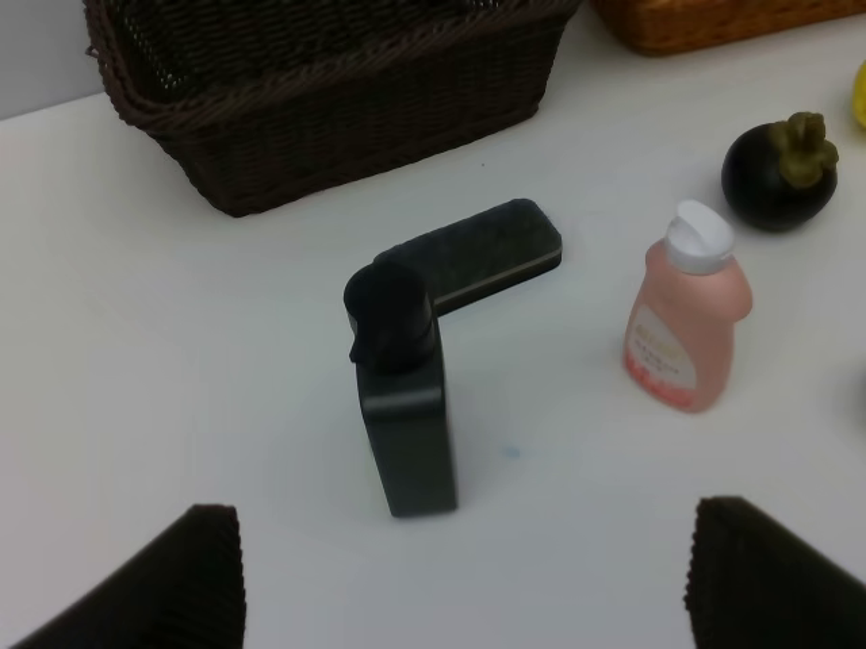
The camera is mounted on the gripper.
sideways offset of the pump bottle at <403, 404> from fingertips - 1.5 centimeters to the left.
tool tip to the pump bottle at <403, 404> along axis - 14.0 centimeters.
